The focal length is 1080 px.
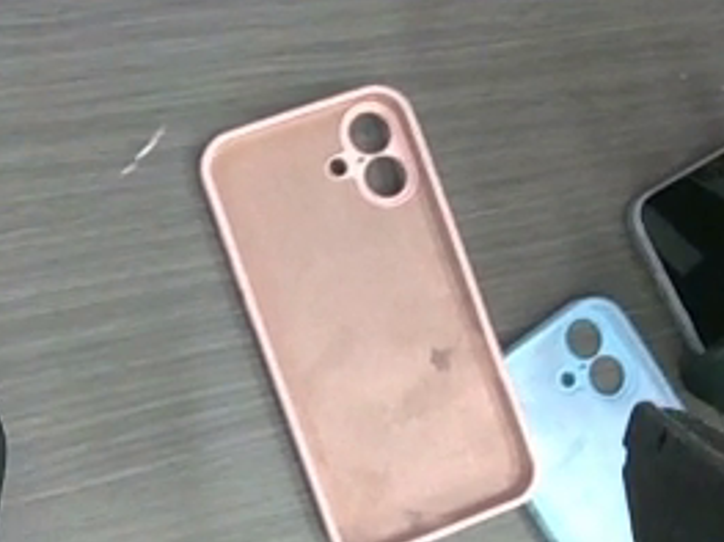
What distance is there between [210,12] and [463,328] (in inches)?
6.03

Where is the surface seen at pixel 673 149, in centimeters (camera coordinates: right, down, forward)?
(13.2, -5.1, 46.3)

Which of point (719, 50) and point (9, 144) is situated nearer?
point (9, 144)

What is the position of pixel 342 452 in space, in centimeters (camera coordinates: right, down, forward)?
(-0.7, 6.7, 39.6)

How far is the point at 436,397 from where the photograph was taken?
0.410 m

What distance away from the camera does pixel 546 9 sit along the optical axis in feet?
1.486

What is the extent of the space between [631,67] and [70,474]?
0.923 ft

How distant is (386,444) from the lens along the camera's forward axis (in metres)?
0.402

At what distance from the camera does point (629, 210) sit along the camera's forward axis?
45.1 cm

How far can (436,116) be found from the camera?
43.0cm

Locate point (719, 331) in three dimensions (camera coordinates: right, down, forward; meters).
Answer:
(0.148, 0.025, 0.451)

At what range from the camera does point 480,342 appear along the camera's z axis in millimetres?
414

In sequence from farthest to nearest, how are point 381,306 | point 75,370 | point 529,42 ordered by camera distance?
point 529,42
point 381,306
point 75,370

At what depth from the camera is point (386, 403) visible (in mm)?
404

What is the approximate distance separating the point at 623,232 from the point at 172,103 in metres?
0.191

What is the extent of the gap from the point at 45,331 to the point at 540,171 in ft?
0.670

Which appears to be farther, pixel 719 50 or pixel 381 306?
pixel 719 50

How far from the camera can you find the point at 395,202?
41.3 cm

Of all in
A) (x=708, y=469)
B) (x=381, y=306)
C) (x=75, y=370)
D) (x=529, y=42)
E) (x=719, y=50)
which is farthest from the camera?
(x=719, y=50)

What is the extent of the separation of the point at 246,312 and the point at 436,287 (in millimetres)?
75

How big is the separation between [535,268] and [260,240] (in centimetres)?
11.3

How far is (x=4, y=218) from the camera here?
371mm

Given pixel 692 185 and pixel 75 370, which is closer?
pixel 75 370
